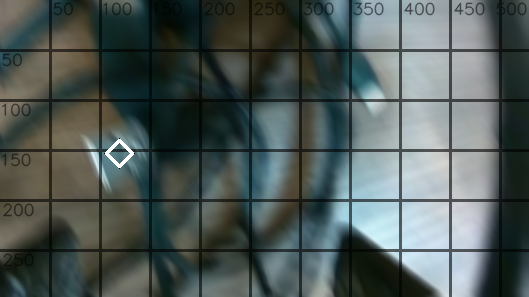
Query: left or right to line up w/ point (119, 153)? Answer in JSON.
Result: {"result": "left"}
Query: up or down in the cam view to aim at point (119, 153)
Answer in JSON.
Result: {"result": "up"}
